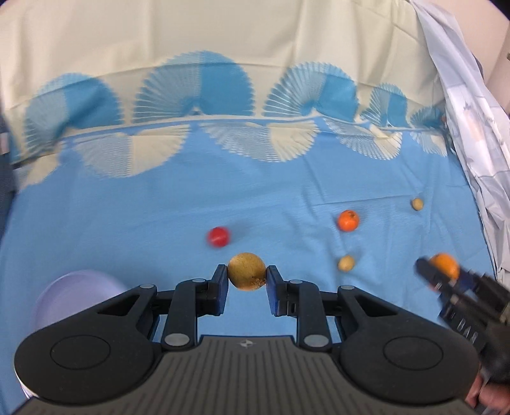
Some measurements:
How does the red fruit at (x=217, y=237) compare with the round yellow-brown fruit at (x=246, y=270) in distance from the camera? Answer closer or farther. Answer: Farther
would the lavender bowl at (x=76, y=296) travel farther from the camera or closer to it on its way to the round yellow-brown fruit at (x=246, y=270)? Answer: Closer
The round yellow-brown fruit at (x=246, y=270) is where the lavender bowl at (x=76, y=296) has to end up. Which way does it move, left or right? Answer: Right
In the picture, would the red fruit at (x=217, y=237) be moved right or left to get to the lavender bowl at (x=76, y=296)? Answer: Left
